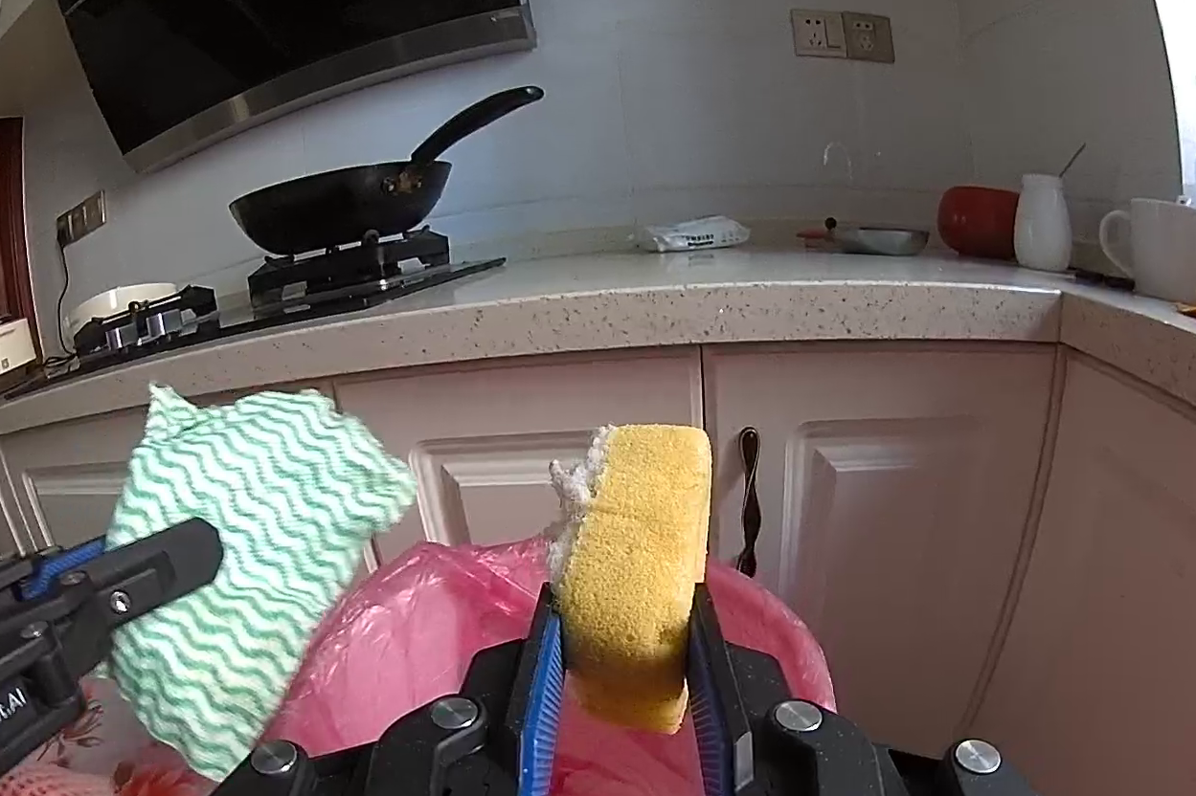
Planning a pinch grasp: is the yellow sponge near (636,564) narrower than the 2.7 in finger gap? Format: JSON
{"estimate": true}
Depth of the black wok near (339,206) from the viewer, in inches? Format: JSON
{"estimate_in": 22.9}
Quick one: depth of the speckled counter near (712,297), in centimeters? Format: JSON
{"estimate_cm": 36.7}
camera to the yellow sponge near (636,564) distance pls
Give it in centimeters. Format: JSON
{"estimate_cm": 11.6}
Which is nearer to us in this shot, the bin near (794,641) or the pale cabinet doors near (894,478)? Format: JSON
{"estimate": "bin"}
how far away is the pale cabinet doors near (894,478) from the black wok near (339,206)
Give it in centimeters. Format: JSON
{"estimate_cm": 64.0}
